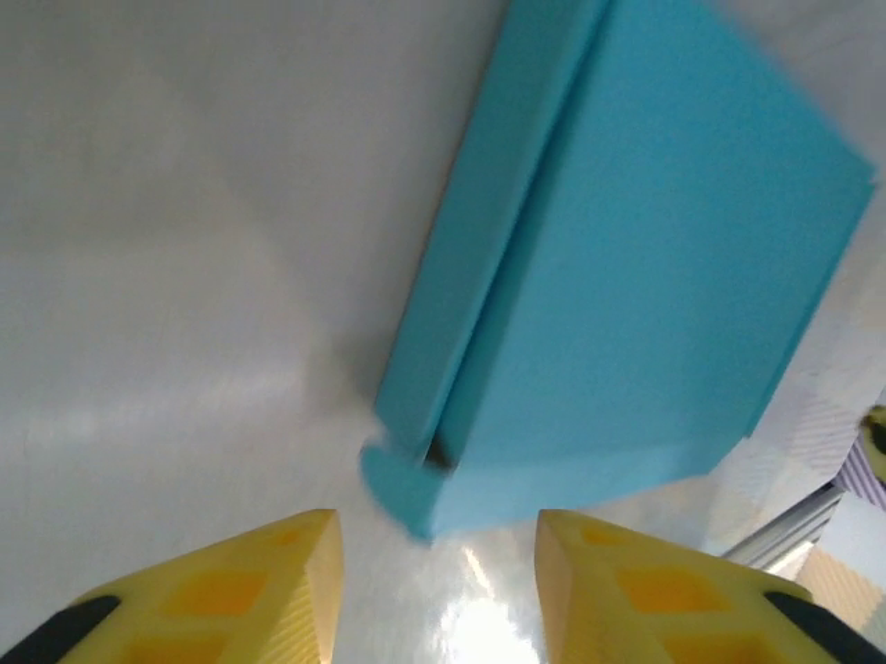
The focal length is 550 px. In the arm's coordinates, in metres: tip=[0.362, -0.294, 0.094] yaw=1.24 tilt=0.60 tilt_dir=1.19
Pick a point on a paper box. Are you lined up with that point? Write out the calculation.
Paper box: pixel (638, 262)
Going straight down, the gripper lands at: (286, 364)
Gap right in the picture: about 0.094 m
Gap up in the picture: about 0.020 m
Picture right, in the arm's axes = (cos(yaw), sin(yaw)) = (cos(1.24), sin(1.24)) = (0.325, 0.946)
Picture up, in the arm's axes = (-sin(yaw), cos(yaw)) = (-0.946, 0.325)
Move = gap right * picture right + gap up * picture up = 0.094 * (0.325, 0.946) + 0.020 * (-0.946, 0.325) = (0.012, 0.095) m
Target = tip + move = (0.362, -0.294) + (0.012, 0.095) = (0.374, -0.199) m
Length of the move = sqrt(0.012^2 + 0.095^2) = 0.096 m
Lined up (within 0.02 m)? 0.096 >= 0.02, so no
